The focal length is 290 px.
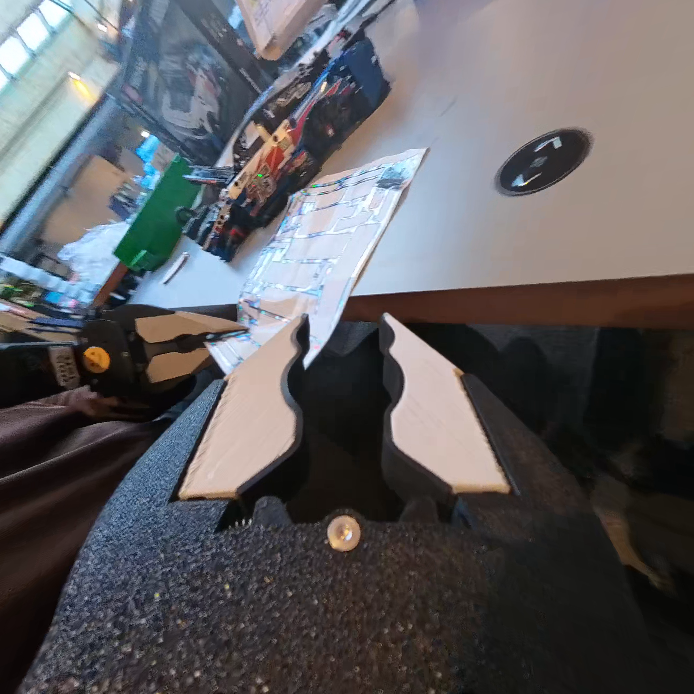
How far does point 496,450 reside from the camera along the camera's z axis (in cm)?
7.1

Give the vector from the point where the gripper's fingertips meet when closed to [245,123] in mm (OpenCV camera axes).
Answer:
(-103, -214, 144)

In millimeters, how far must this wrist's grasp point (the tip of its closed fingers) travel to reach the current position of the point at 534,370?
728

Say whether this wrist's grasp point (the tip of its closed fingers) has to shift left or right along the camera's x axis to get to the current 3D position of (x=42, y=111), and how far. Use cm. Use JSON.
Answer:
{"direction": "left", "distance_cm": 480.6}

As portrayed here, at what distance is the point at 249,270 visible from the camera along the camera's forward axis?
314mm

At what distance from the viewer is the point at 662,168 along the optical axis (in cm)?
9.4

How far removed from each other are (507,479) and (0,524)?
30.3cm

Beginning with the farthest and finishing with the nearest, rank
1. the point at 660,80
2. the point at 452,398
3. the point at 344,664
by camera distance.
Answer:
the point at 660,80 > the point at 452,398 > the point at 344,664

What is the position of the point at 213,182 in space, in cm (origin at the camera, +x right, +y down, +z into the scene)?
(-15.5, -19.1, 33.8)

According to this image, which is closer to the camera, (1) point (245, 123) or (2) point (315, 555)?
(2) point (315, 555)

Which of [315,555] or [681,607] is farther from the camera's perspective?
[681,607]

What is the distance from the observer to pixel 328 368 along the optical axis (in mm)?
262

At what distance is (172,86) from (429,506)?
993mm

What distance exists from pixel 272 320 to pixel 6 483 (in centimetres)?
21.7

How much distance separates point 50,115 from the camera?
15.230 feet

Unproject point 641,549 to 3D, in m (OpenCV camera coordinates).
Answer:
(0.458, 0.315, 0.453)

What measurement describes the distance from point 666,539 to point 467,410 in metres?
0.347

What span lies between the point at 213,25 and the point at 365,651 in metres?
0.859

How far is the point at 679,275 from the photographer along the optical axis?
0.263 ft

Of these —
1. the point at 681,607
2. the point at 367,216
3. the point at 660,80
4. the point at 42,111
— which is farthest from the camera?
the point at 42,111

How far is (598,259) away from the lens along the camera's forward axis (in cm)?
9.5

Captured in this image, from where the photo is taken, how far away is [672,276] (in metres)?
0.081

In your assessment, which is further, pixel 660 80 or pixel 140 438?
pixel 140 438

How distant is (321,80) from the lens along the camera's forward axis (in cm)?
26.3

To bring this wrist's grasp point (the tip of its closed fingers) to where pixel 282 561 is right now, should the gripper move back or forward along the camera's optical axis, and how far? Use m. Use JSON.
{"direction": "back", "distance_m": 0.105}

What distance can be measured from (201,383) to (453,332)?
0.301 metres

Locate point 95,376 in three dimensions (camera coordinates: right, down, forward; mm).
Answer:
(-239, 28, 276)
